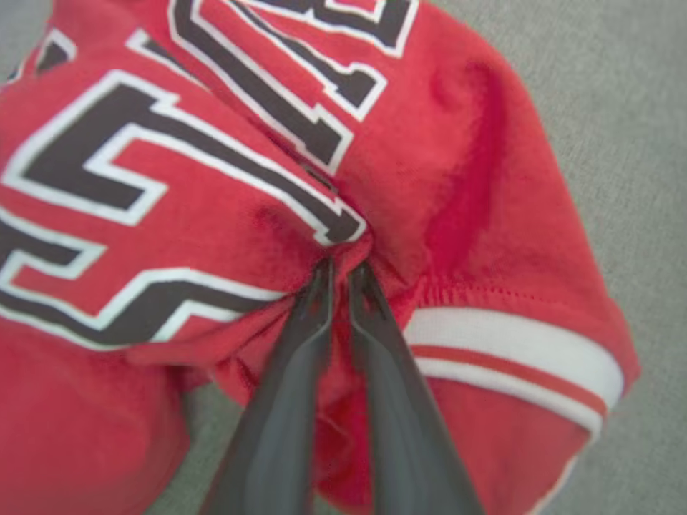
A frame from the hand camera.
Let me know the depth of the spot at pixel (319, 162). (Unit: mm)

~89 millimeters

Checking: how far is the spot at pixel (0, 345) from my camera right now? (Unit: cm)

~8.1 centimeters

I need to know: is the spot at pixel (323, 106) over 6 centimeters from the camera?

Yes

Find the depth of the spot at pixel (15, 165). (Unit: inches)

~2.4 inches

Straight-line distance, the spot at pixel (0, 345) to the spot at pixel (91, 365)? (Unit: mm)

~26 millimeters

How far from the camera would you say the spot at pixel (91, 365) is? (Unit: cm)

~8.1 centimeters

